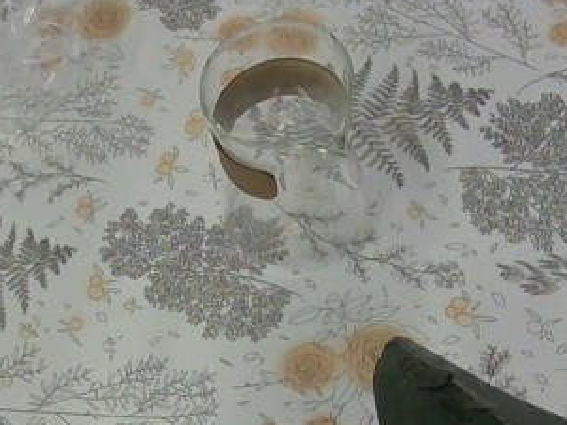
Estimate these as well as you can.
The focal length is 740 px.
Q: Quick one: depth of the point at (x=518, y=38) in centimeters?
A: 51.4 cm
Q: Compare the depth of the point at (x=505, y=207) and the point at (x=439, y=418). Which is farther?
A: the point at (x=505, y=207)
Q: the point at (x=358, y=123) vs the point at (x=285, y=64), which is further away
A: the point at (x=358, y=123)
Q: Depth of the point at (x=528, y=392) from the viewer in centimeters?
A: 41.1 cm
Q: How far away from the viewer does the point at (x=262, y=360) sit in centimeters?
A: 42.9 cm
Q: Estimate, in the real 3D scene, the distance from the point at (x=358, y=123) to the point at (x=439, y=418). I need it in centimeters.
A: 39.0 cm
